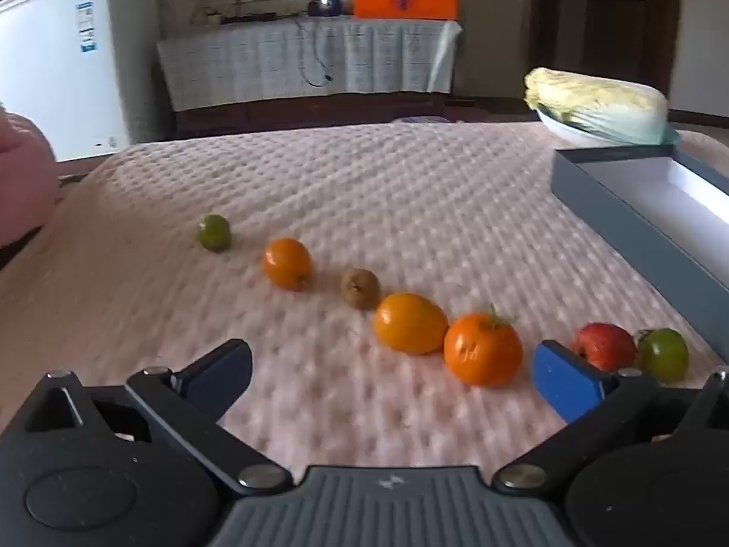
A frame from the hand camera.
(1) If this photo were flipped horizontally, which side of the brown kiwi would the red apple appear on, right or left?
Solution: Left
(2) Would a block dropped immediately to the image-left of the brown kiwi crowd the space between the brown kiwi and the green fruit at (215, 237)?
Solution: Yes
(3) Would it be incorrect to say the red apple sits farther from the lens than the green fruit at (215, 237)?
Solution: Yes
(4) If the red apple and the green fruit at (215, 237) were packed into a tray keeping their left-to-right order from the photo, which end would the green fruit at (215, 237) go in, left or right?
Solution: Left
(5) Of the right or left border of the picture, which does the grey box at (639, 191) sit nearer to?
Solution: Right
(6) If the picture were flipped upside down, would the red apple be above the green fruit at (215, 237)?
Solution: Yes
